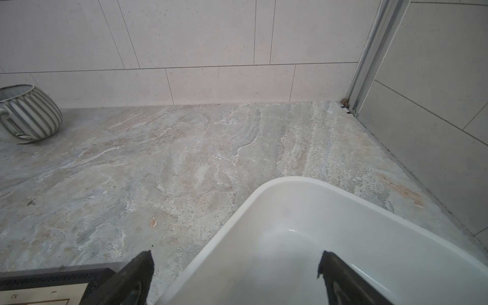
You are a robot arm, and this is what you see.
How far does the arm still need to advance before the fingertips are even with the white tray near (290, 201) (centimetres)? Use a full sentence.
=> Along the gripper's pointing direction, the white tray near (290, 201) lies ahead of the fingertips by 6.7 centimetres.
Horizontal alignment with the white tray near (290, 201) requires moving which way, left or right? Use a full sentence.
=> To bring the tool in line with the white tray near (290, 201), nudge it right.
